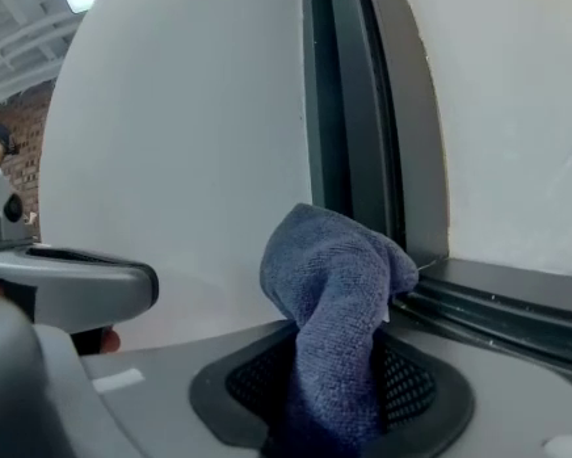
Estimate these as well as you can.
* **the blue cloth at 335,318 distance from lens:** 7.6 cm.
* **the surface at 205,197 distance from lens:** 18.0 cm.
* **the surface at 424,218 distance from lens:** 12.4 cm.
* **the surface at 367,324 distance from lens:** 7.3 cm.
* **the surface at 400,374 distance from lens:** 5.8 cm.
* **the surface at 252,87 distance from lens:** 17.8 cm.
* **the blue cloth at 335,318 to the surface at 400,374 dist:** 3.5 cm.
